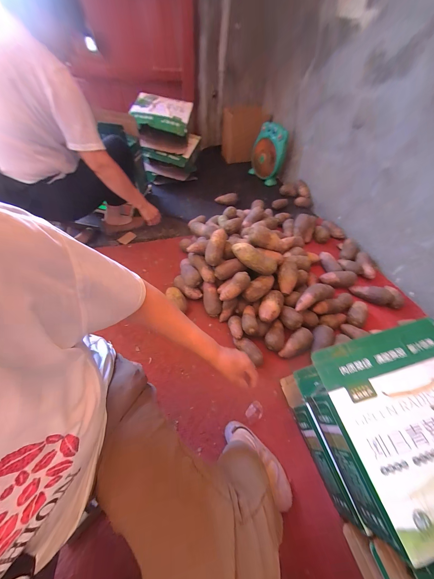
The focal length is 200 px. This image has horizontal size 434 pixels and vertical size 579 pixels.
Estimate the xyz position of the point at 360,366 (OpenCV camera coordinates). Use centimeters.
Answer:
(33.6, 17.9, 47.2)

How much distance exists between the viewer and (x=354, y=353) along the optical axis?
0.486m

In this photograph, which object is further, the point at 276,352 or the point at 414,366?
the point at 276,352

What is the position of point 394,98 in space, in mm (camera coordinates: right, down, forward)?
(711, -767, 808)

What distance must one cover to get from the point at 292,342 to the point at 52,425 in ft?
2.507

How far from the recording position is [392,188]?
0.939 metres

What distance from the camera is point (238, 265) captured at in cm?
82.5

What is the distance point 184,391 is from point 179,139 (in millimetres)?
1315

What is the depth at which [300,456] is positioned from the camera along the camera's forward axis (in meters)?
0.613

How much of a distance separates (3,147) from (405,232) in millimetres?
1534

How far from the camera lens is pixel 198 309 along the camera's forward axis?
89.1cm

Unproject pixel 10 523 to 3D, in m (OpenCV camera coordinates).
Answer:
(-0.179, 0.203, 0.175)

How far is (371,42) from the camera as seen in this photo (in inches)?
35.39

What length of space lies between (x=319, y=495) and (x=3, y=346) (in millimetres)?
796

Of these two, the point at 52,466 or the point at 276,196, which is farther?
the point at 276,196

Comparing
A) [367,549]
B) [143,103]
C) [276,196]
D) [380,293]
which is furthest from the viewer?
[276,196]

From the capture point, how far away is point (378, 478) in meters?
0.386

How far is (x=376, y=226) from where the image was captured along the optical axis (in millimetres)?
1015

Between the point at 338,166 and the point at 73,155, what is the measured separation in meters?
1.283

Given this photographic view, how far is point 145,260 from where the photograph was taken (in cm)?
108.3

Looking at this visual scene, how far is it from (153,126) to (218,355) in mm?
1249

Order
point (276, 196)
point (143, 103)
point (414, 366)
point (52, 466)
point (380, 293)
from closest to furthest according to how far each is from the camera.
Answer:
point (52, 466) → point (414, 366) → point (380, 293) → point (143, 103) → point (276, 196)

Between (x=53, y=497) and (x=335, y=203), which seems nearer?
(x=53, y=497)
